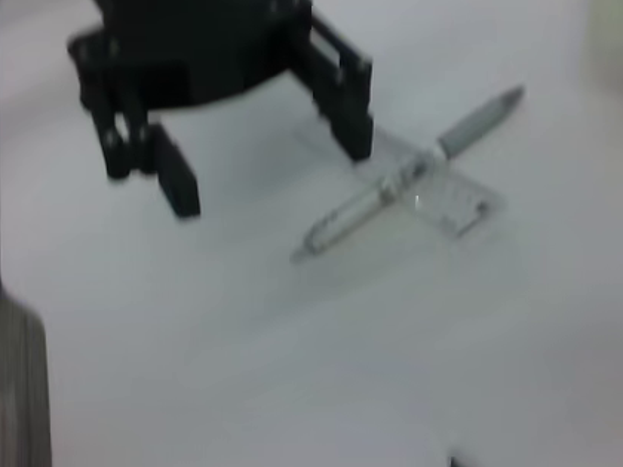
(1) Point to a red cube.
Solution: I'd need a view that shows the red cube, and this one doesn't.
